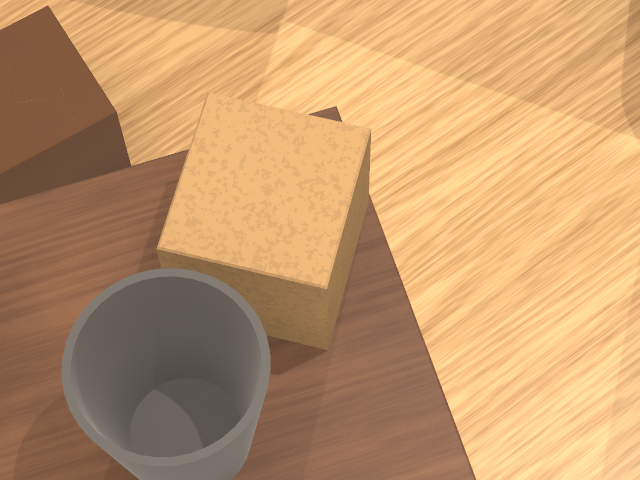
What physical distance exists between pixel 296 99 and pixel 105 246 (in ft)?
0.465

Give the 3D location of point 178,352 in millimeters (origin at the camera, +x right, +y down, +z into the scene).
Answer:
(-51, 41, 587)

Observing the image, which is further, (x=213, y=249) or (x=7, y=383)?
(x=7, y=383)

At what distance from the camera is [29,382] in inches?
23.98

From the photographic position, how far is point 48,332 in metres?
0.617

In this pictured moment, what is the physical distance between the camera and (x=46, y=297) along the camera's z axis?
623 mm

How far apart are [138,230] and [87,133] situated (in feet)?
0.185

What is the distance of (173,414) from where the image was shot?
59.9cm

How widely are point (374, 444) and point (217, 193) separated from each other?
0.111 meters

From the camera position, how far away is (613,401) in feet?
2.209

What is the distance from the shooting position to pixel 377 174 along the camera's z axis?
2.353 ft

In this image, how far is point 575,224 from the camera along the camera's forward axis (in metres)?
0.706

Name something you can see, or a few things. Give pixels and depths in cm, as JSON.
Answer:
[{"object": "box", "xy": [272, 211], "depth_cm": 56.7}]

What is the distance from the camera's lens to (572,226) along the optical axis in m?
0.706

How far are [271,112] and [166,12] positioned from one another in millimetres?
188

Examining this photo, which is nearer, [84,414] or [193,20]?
[84,414]

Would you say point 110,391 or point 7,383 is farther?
point 7,383

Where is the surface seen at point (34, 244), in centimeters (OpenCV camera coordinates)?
(-11.2, 0.2, 63.2)
